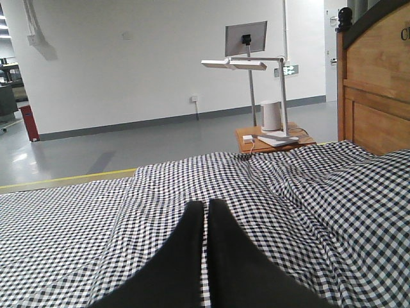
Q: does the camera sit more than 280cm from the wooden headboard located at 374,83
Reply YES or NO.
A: NO
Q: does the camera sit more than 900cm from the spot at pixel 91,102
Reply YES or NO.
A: NO
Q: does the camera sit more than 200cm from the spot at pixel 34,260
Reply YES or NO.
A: NO
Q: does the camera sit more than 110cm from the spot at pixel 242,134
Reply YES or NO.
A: YES
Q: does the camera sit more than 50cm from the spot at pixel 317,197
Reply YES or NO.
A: YES
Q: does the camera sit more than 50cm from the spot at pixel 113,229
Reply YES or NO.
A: YES
